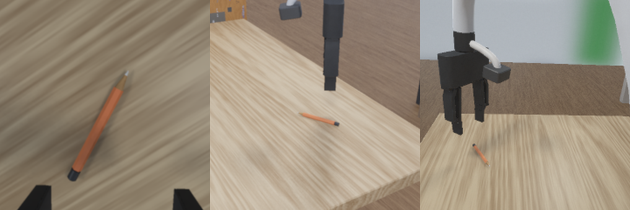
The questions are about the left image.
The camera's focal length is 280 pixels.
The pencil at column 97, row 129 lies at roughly 21.9 centimeters from the camera.
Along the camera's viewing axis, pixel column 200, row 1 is 20.6 centimeters out.
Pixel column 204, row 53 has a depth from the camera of 21.3 centimeters.
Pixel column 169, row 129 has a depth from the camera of 22.5 centimeters.
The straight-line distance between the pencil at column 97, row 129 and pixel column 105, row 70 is 4.7 centimeters.
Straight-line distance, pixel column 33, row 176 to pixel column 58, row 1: 14.4 centimeters.
